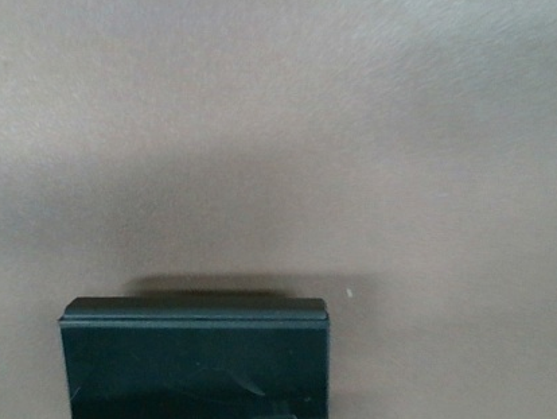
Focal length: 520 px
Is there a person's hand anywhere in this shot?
No, there's no hand in view.

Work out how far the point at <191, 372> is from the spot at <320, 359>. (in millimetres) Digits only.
33

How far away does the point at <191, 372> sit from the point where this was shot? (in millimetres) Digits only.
130

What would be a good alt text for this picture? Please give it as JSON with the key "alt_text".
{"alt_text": "A dark, boxy object at the bottom edge of a plain greyish-brown surface"}

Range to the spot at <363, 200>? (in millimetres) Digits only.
156

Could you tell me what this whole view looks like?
A plain greyish-brown surface fills most of the view, with soft shading across it. At the bottom, left of centre, is a dark, boxy object with a smooth, slightly shiny face, cut off by the lower edge. A tiny pale speck sits on the surface just to its right.

